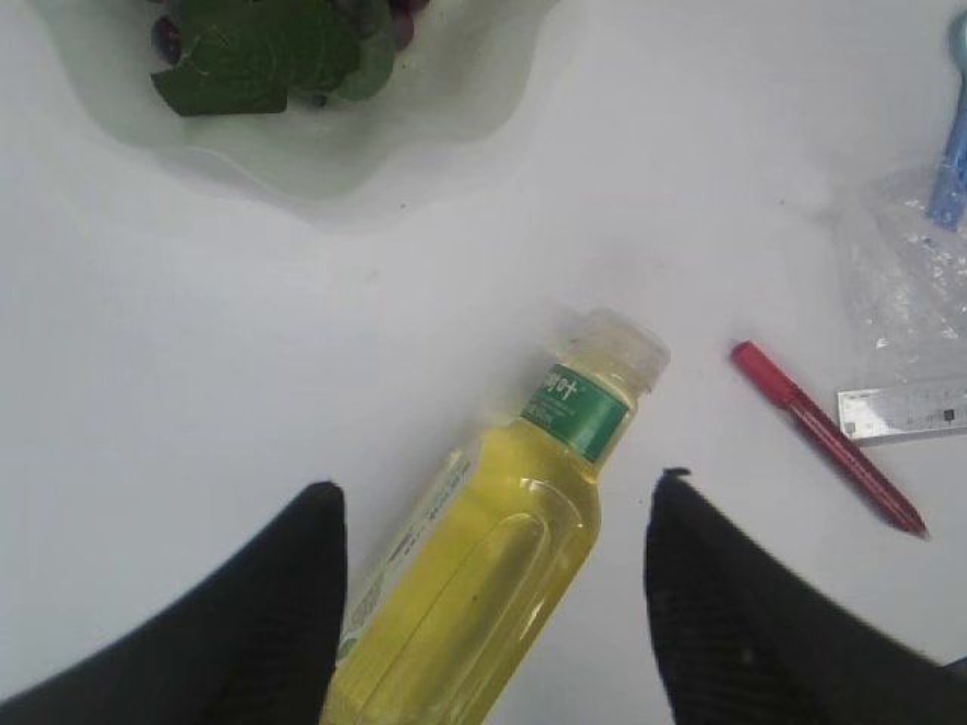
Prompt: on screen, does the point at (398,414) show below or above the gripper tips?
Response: above

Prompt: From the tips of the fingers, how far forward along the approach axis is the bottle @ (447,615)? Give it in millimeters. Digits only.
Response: 126

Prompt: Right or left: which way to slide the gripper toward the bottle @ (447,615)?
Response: left

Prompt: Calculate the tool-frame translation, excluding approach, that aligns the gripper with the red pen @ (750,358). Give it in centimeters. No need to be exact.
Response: right by 12 and down by 6

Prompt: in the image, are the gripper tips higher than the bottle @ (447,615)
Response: yes

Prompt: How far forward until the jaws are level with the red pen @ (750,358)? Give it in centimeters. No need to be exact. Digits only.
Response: 23

